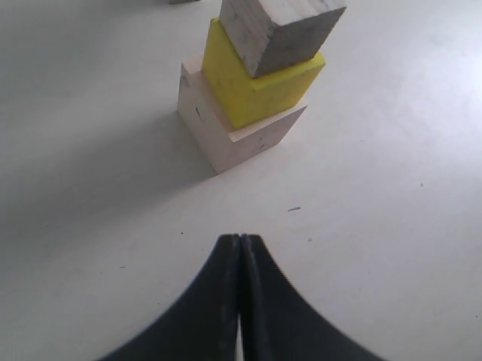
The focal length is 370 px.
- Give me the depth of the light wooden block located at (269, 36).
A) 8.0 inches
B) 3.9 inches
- A)
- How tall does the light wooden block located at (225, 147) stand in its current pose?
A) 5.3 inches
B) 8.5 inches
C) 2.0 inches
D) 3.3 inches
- D)
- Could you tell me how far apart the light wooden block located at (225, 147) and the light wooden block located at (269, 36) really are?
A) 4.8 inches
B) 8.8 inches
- A)
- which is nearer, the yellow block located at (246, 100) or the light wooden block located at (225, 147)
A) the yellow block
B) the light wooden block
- A)
